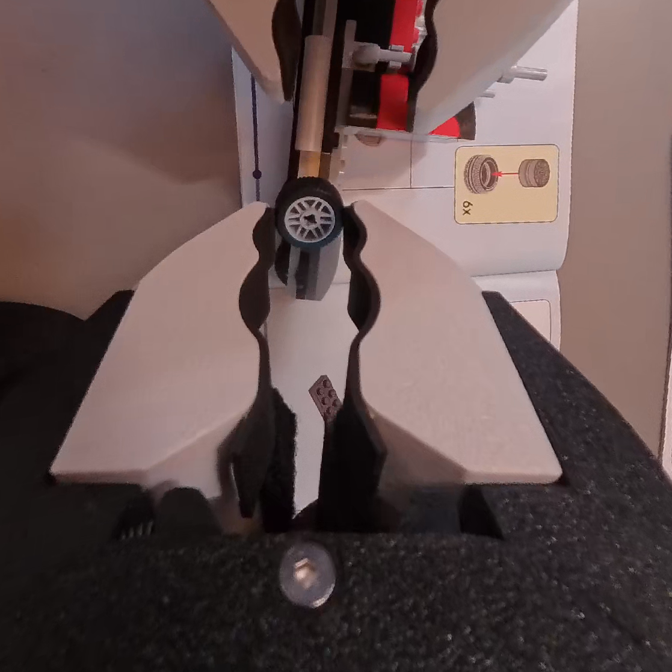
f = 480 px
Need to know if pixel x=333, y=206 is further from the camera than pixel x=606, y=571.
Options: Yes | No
Yes
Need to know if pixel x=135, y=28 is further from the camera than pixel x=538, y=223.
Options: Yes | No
No
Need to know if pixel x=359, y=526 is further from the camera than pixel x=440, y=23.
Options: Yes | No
Yes
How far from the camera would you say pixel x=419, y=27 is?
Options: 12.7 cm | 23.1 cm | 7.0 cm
12.7 cm
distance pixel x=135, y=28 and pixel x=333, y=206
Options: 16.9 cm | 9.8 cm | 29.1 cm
9.8 cm
